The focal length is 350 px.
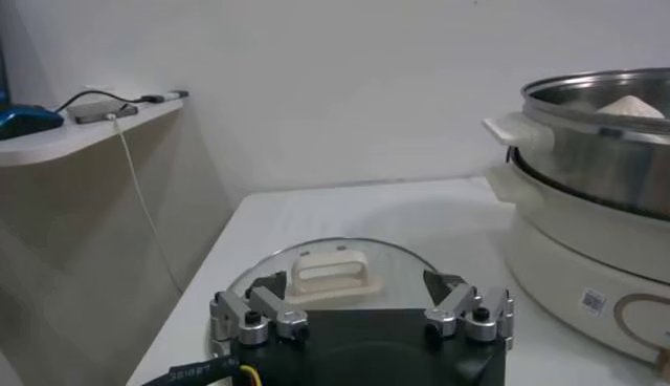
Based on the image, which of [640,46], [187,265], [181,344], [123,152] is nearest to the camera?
[181,344]

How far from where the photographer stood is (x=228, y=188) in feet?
2.52

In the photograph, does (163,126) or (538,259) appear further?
(163,126)

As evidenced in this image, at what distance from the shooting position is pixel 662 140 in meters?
0.24

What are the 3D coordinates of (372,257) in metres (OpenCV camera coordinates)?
(0.053, 0.084, 0.496)

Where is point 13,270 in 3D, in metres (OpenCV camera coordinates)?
(-0.837, 0.185, 0.890)

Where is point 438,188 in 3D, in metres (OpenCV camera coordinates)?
(0.204, -0.021, 0.684)

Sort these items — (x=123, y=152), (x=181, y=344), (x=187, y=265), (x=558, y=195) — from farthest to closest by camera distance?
(x=187, y=265)
(x=123, y=152)
(x=181, y=344)
(x=558, y=195)

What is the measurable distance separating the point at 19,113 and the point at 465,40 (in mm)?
683

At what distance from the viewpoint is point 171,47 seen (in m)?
0.66

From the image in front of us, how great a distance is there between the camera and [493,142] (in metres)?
0.69

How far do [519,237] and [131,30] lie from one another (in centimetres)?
74.1

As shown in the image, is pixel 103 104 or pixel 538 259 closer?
pixel 538 259

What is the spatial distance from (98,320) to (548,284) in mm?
1089

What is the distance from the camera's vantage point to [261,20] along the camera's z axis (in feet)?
2.05

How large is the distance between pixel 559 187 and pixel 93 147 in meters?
0.85

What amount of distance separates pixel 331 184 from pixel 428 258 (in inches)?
12.57

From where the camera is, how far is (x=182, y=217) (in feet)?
2.65

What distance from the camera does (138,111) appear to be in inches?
21.49

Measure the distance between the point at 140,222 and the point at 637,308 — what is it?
88.6 cm

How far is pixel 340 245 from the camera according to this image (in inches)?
20.85

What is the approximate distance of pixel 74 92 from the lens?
27.62 inches

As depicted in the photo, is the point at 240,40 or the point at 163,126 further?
the point at 163,126
